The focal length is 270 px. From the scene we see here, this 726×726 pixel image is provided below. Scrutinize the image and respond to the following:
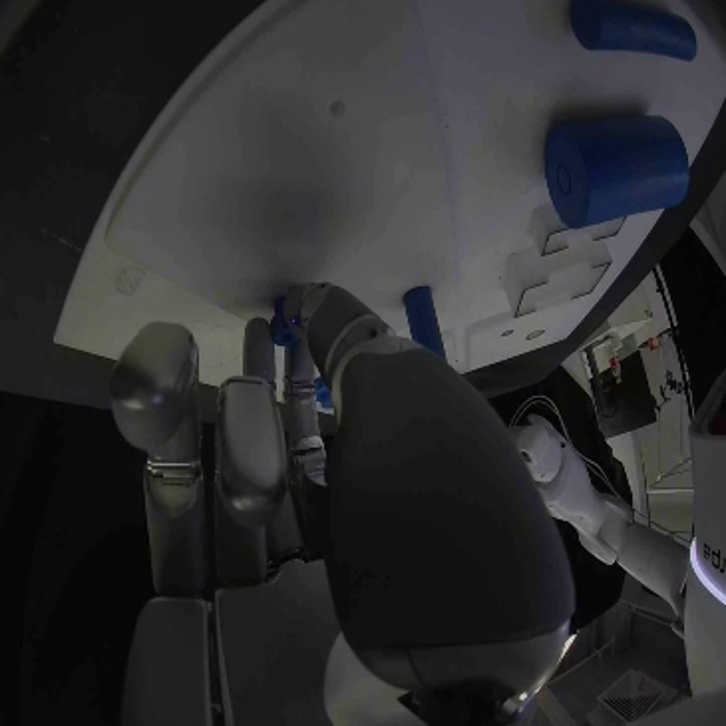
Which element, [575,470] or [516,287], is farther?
[575,470]

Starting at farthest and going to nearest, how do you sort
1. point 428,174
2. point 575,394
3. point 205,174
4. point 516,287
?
1. point 575,394
2. point 516,287
3. point 428,174
4. point 205,174

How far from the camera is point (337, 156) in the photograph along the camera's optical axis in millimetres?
72

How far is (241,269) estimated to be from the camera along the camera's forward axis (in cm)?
9.9

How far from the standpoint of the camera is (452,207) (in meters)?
0.101

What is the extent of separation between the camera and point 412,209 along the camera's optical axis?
9.8 cm

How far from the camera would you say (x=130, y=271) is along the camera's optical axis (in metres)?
0.092

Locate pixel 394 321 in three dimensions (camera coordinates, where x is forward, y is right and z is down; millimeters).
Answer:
(175, 21, -22)

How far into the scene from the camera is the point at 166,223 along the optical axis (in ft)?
0.225

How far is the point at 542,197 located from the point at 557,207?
21mm

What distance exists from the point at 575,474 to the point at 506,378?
0.209m

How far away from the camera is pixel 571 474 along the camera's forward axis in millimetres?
402

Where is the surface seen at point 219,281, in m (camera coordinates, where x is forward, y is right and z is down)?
(0.100, -0.059, -0.028)

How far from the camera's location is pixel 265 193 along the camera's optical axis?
2.95 inches

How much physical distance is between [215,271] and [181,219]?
2.6 centimetres

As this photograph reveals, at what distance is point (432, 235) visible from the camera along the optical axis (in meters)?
0.113

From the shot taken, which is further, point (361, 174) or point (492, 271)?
point (492, 271)

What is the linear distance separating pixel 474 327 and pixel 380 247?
15.3 cm

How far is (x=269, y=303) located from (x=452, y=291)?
0.347ft

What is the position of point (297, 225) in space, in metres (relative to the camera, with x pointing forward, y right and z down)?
(0.090, -0.023, -0.040)

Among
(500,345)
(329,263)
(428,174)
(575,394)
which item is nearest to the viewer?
(428,174)

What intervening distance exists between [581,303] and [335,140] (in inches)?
11.24
